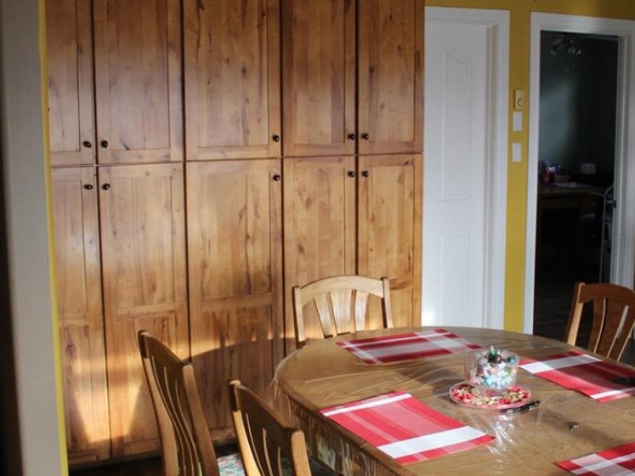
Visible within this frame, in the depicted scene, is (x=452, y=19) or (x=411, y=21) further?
(x=452, y=19)

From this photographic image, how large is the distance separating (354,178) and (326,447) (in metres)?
1.91

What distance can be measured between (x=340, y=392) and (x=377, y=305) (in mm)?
1638

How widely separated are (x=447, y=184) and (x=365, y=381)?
253 centimetres

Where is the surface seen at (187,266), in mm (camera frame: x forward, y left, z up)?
(3542, 533, -117)

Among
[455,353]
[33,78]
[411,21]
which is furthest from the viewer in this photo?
[411,21]

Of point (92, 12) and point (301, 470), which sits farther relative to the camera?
point (92, 12)

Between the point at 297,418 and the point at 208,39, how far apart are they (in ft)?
5.91

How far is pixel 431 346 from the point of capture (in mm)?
2781

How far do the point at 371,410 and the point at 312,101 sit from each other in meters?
1.83

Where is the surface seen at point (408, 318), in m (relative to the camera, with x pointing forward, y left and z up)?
(4.05, -0.43, -0.38)

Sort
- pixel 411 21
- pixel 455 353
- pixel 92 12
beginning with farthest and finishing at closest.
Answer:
pixel 411 21, pixel 92 12, pixel 455 353

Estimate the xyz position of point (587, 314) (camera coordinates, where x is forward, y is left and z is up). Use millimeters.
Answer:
(6488, -2024, -570)

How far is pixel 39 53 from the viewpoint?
2.22m

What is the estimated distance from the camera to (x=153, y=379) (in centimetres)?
231

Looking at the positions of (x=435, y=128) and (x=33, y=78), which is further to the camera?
(x=435, y=128)

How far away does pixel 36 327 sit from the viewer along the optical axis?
229cm

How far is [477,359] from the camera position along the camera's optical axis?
2286 millimetres

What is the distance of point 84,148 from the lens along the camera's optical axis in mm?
3286

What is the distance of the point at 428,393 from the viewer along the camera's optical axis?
232 centimetres

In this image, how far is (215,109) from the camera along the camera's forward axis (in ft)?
11.5

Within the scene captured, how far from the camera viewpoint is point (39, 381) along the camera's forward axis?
90.7 inches

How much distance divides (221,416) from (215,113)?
4.25 ft
